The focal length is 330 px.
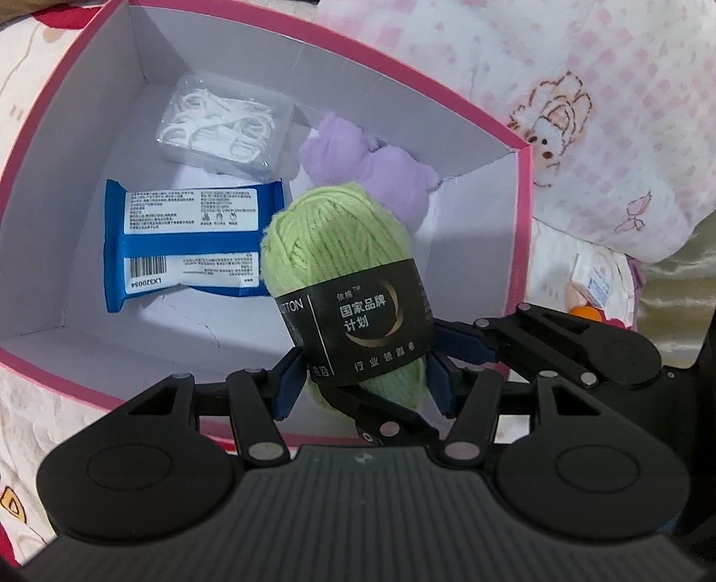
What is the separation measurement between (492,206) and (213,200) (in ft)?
0.630

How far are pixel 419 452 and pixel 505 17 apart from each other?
25.5 cm

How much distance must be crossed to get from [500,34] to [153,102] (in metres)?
0.262

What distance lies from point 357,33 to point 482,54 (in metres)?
0.089

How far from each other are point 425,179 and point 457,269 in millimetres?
76

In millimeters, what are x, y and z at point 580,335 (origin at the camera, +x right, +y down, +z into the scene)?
(103, 28, 131)

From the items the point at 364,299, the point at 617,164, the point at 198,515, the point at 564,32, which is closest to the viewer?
the point at 198,515

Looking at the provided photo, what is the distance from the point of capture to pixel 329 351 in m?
0.129

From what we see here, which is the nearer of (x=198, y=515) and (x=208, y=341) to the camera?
(x=198, y=515)

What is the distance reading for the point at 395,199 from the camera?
0.234m

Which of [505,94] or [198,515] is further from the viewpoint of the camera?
[505,94]

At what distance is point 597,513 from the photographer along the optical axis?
3.5cm

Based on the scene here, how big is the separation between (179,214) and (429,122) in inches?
6.85

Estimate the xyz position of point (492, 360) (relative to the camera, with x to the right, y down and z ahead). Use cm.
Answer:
(6.2, 3.9, 14.5)

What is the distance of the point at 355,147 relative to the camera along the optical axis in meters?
0.225

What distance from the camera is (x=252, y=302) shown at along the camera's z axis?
0.741ft

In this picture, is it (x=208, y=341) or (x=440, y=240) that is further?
(x=440, y=240)

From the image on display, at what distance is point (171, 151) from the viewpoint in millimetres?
190

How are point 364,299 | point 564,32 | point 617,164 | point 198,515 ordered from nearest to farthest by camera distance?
1. point 198,515
2. point 364,299
3. point 564,32
4. point 617,164

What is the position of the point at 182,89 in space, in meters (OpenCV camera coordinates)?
(-0.125, -0.131, 0.183)

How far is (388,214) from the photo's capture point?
152mm

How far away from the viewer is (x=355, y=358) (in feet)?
0.417

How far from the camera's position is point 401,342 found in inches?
5.22
